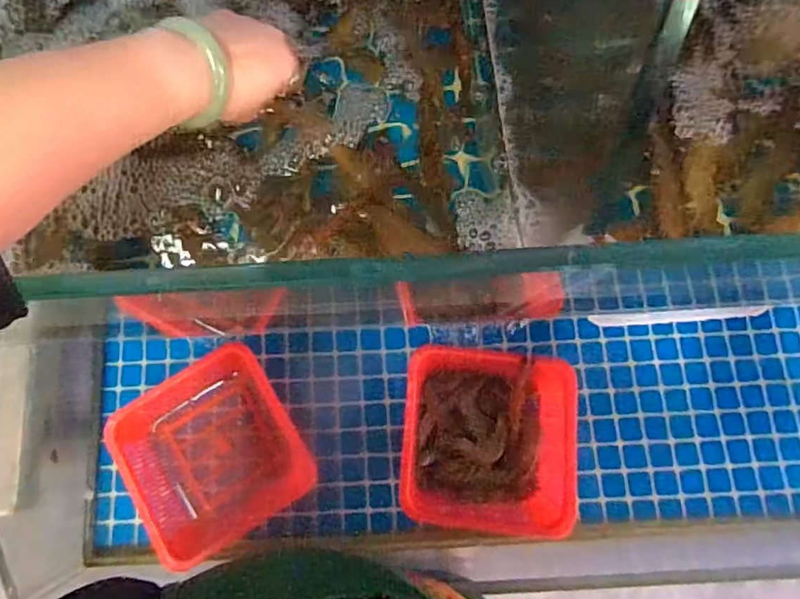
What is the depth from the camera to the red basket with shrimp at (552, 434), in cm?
65.5
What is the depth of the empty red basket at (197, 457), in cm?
66.1
